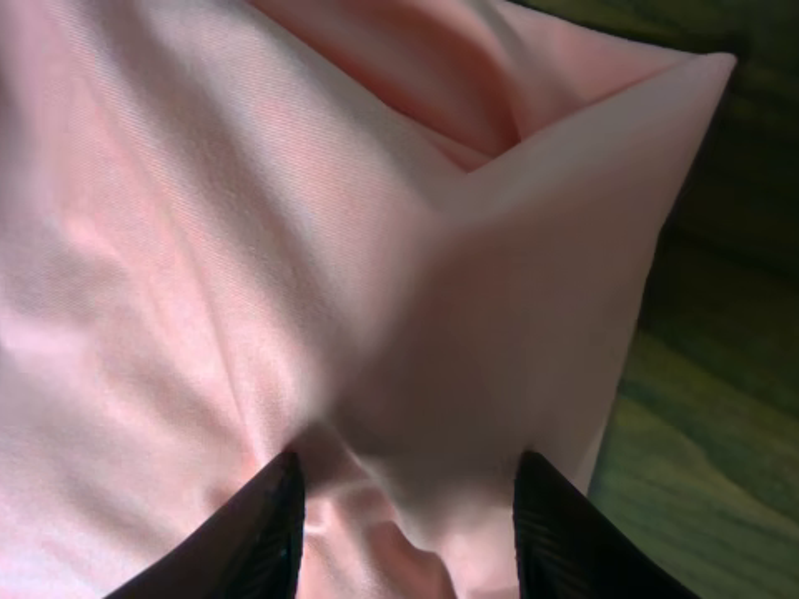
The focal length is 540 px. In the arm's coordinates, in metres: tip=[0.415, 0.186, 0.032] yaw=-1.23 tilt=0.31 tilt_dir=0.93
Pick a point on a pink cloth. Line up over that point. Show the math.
Pink cloth: pixel (272, 222)
Where the gripper would land: (412, 484)
Offset right in the picture ≈ -0.027 m
Offset up in the picture ≈ 0.047 m
Picture right, in the arm's axes = (cos(yaw), sin(yaw)) = (cos(-1.23), sin(-1.23)) = (0.334, -0.942)
Picture up, in the arm's axes = (-sin(yaw), cos(yaw)) = (0.942, 0.334)
Move = offset right × picture right + offset up × picture up = -0.027 × (0.334, -0.942) + 0.047 × (0.942, 0.334) = (0.035, 0.041) m
Goal = tip + move = (0.415, 0.186) + (0.035, 0.041) = (0.450, 0.227) m
Length of the move = √(0.035² + 0.041²) = 0.054 m
Lined up to begin with (within 0.02 m)? 0.054 ≥ 0.02, so no
